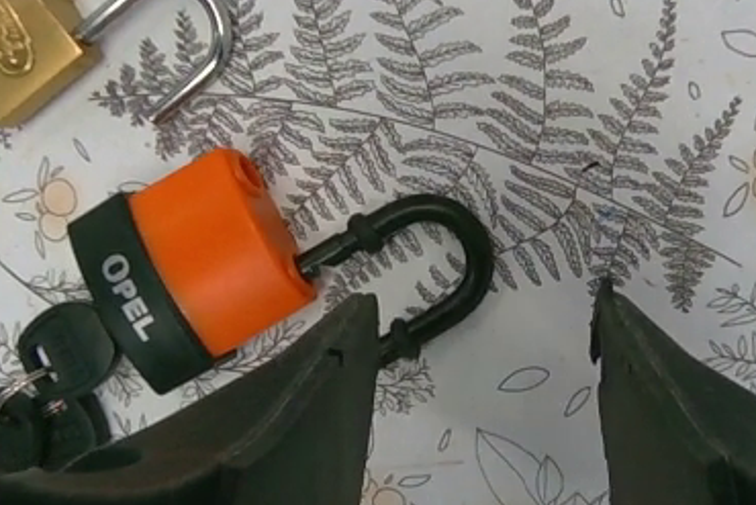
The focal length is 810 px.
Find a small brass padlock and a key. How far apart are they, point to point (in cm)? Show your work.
Small brass padlock: pixel (9, 29), depth: about 19.4 cm
Key: pixel (68, 342), depth: about 18.9 cm
Gap across the image: about 7.7 cm
Depth gap = 19.4 - 18.9 = 0.5 cm
Distance = sqrt(gap across the image^2 + depth gap^2) = sqrt(7.7^2 + 0.5^2) = 7.7 cm
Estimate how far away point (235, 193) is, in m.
0.179
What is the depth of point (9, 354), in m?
0.211
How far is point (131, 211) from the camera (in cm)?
18.1
